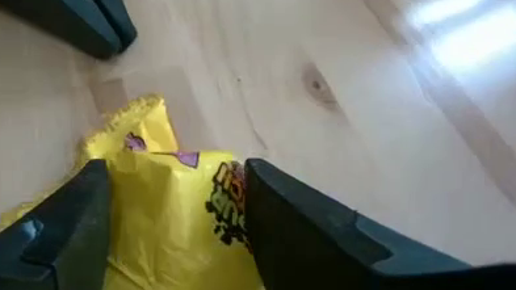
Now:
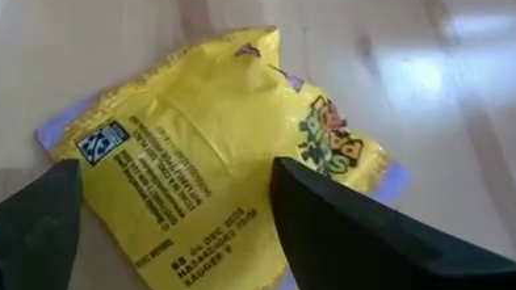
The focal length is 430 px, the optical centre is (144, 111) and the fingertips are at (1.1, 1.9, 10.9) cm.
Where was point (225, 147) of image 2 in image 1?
[138, 267]
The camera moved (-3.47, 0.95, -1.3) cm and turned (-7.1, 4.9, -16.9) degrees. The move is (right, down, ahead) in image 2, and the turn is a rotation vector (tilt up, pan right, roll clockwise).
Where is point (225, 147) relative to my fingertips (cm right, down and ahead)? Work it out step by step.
Same point in image 1: (138, 267)
Lens distortion: small
Without the rotation = (138, 267) rotated by (7.1, -4.9, 16.9) degrees = (66, 197)
Shift in x = 66 - 225 = -159 px
Pixels from centre = 66 - 144 = -78 px
Depth = (focal length · move right - pixels from centre · move ahead) / shift = (430 · (-3.47) - (-78) · (-1.3)) / (-159) = (-1492.1 - 101.4) / (-159) = -1593.5 / (-159) = 10.0 cm
Right of the camera = (x - centre x) · depth / focal length = (225 - 144) · 10.0 / 430 = 1.9 cm
Down from the camera = (y - centre y) · depth / focal length = (147 - 111) · 10.0 / 430 = 0.8 cm
Offset = (right, down, depth) - fingertips = (1.9, 0.8, 10.0) - (1.1, 1.9, 10.9) = (0.8, -1.1, -0.9) cm
If I closed now, would that point be between the fingertips? maybe
